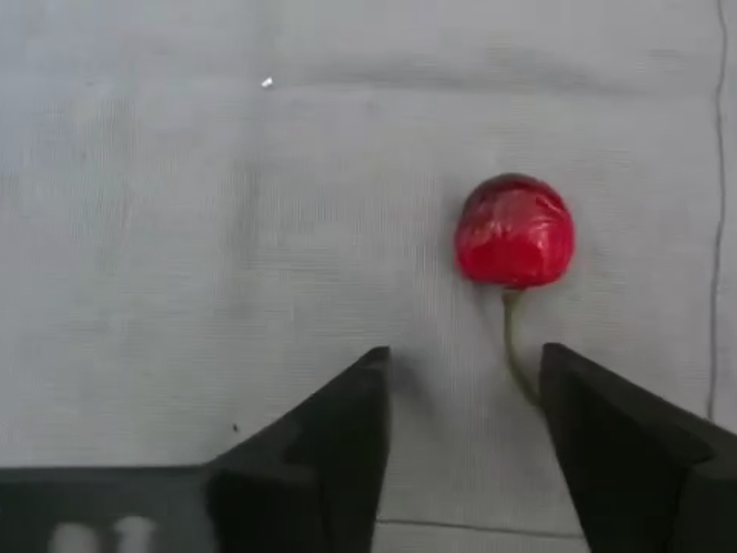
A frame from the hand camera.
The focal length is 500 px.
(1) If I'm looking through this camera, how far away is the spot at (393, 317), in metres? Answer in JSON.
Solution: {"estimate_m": 0.113}
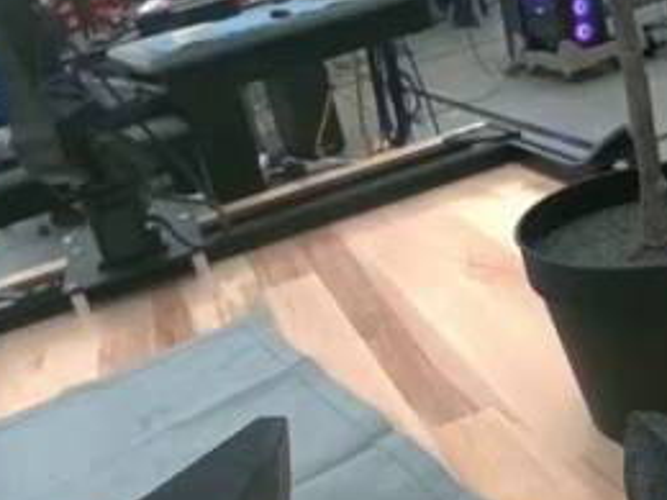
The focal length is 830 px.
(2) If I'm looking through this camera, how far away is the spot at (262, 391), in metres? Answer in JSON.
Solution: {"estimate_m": 0.502}
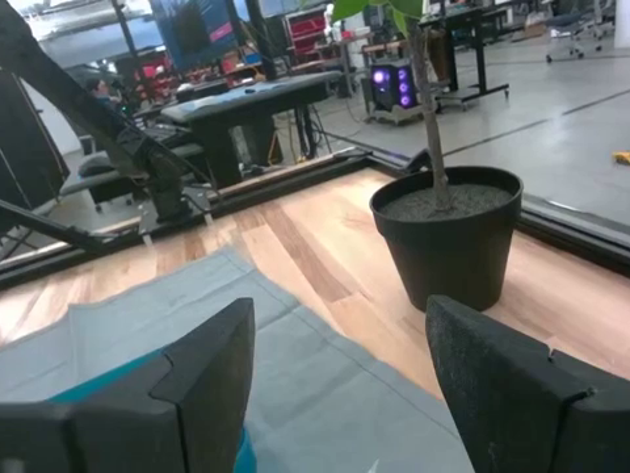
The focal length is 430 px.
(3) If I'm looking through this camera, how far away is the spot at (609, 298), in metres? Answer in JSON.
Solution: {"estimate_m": 0.343}
